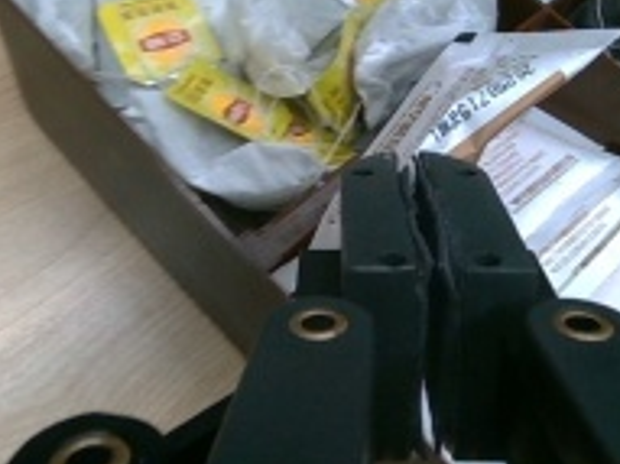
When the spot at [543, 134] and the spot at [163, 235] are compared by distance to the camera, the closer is the spot at [163, 235].
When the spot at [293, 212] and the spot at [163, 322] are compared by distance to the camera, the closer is the spot at [293, 212].
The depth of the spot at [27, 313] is 20.3 cm.
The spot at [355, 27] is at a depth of 20.0 cm.
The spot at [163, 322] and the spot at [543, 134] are 13.4 cm apart.
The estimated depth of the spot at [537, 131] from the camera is 22.8 cm.
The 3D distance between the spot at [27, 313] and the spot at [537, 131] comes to 16.6 cm.
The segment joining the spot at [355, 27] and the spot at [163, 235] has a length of 8.0 cm.
